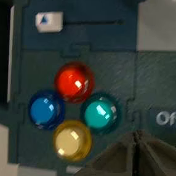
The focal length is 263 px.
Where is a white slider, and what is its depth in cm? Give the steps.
Position in the image: (48, 21)
Opposite edges: (35, 22), (62, 22)
Size in pixels = 62 - 35 = 27 px
True size: about 2.1 cm
Depth = focal length * true size / size in pixels = 263 * 2.1 / 27 = 20.5 cm
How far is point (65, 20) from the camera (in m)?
0.215
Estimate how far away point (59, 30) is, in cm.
21.1
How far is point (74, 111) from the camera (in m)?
0.212
